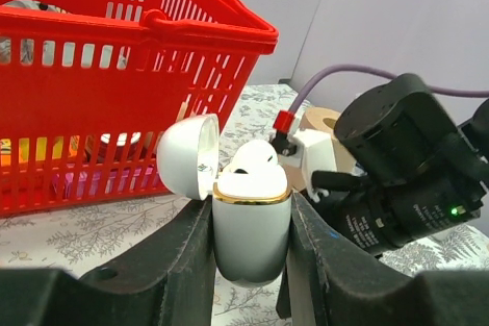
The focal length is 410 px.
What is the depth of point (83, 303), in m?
0.04
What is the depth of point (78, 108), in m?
0.38
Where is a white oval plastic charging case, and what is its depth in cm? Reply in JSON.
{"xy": [251, 204], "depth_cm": 10.8}
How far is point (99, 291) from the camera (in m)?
0.04
